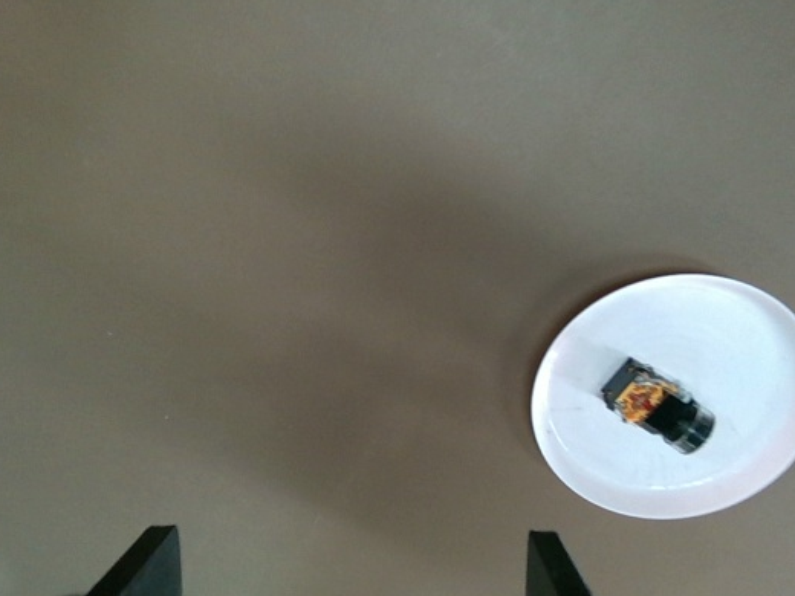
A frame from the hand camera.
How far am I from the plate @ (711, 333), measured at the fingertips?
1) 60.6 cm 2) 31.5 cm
2

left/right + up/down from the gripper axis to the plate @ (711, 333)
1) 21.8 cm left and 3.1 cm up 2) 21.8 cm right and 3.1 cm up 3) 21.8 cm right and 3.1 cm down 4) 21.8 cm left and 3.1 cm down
2

